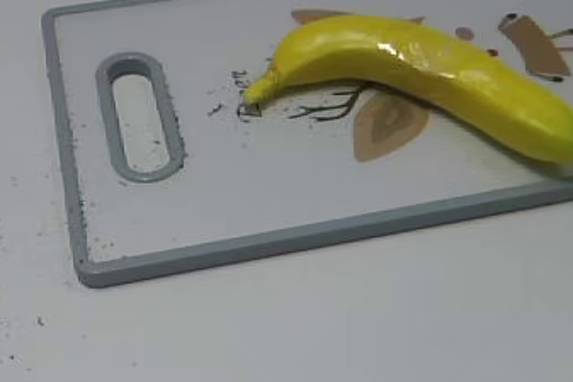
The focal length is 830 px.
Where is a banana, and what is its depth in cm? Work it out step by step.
Pixel: (436, 67)
Opposite edges: (273, 53), (571, 109)
Size in the image = sqrt((571 - 273)**2 + (109 - 53)**2) = 303 px
True size ~ 15.7 cm
Distance from the camera = focal length * true size / size in the image = 830 * 15.7 / 303 = 43.0 cm
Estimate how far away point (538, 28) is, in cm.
50.0
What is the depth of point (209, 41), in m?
0.51
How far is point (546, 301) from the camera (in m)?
0.39
